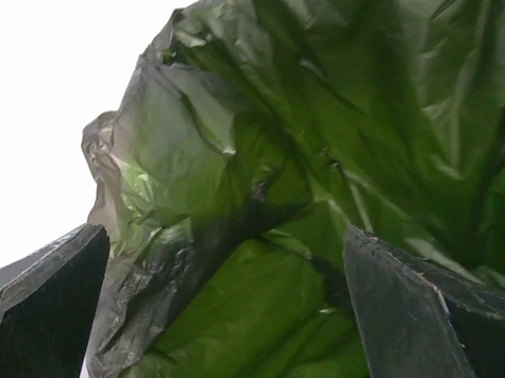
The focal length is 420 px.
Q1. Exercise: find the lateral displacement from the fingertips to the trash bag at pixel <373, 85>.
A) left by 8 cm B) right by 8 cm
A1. B) right by 8 cm

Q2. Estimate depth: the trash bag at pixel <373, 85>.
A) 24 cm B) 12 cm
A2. A) 24 cm

